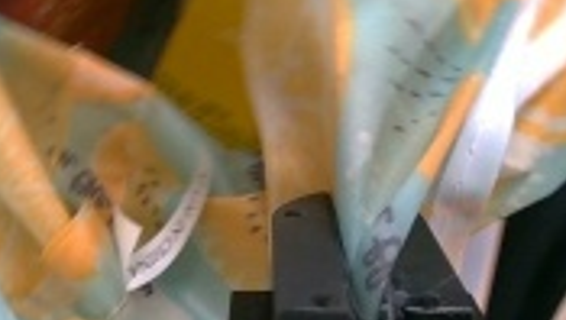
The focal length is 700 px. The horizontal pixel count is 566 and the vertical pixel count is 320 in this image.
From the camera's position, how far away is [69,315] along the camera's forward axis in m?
0.137

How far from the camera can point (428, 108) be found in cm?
9.8

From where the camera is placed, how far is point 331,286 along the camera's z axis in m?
0.081

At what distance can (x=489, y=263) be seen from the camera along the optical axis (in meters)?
0.253

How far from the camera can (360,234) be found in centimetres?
9.3

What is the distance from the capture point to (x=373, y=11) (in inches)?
3.94

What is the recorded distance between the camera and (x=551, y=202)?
348 mm
